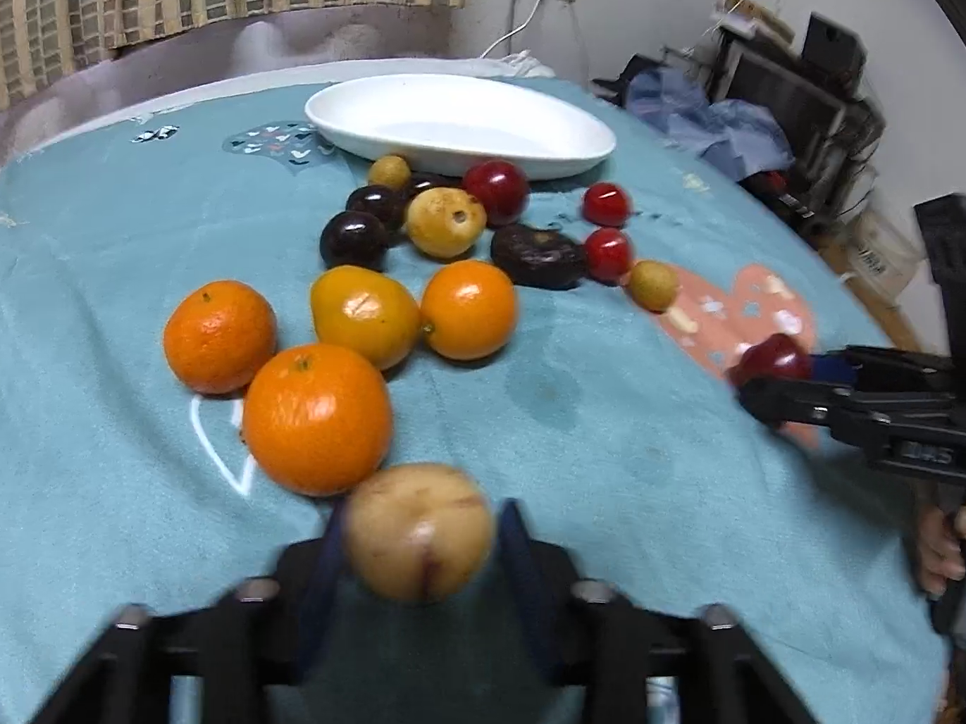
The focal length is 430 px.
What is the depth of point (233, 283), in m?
0.146
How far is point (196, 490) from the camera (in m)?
0.127
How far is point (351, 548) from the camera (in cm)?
9.8
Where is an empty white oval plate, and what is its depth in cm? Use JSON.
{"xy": [459, 125], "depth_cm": 33.6}
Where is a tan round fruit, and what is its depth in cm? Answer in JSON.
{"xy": [420, 531], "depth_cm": 9.5}
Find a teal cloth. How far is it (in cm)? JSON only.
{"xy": [72, 234], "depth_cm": 21.5}
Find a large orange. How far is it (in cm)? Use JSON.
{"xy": [316, 418], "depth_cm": 11.0}
